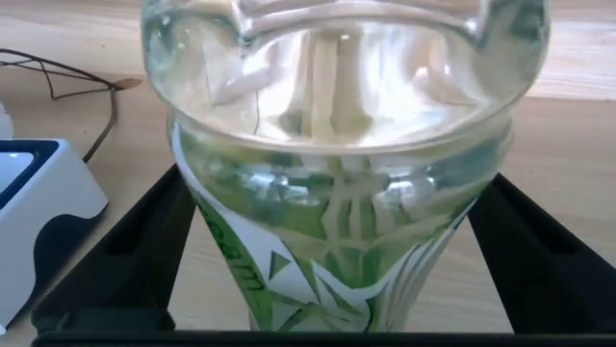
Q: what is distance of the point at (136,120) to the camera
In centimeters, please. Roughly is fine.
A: 39 cm
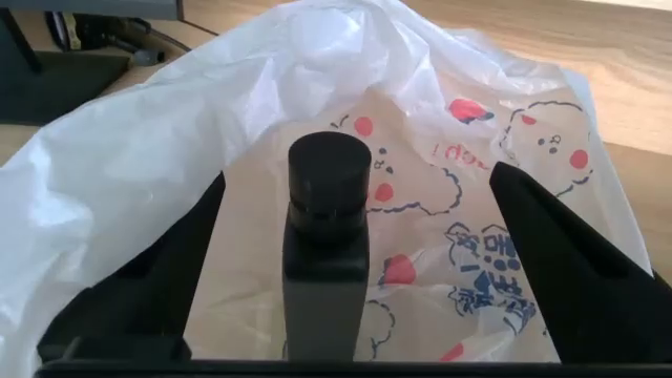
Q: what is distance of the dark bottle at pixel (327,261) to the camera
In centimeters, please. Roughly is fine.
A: 12 cm
